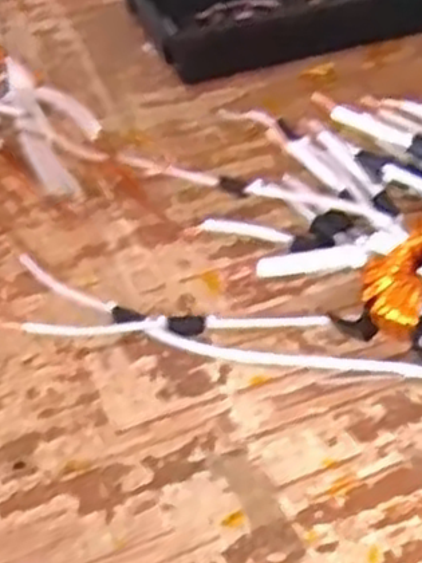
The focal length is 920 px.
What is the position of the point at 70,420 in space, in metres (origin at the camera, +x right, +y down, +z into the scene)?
(-0.099, 0.099, 0.664)

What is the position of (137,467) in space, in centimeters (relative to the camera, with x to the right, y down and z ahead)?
(-4.9, 12.4, 62.0)

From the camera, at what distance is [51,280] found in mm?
785

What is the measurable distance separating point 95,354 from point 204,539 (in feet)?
0.632

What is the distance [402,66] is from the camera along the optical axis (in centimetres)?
102.6

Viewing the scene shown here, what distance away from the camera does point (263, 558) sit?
55.4cm

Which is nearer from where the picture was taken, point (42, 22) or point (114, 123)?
point (114, 123)

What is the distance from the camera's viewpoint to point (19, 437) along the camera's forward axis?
0.651 m

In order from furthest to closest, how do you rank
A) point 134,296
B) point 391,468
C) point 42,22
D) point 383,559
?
point 42,22 > point 134,296 > point 391,468 > point 383,559

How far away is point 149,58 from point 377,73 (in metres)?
0.259

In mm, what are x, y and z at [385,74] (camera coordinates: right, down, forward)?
(189, -224, 1008)

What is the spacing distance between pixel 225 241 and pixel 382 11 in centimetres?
39.8

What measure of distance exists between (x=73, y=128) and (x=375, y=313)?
1.389ft

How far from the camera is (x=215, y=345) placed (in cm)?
70.6

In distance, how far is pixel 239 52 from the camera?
101.8 centimetres

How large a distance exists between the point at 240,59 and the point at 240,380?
1.527 ft

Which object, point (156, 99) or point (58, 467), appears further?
point (156, 99)

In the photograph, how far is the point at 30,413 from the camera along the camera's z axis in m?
0.669

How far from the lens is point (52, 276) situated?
789 mm

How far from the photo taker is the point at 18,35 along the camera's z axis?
3.901 ft

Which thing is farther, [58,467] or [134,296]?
[134,296]

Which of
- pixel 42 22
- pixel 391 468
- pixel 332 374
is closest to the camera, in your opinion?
pixel 391 468

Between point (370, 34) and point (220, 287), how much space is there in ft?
1.438
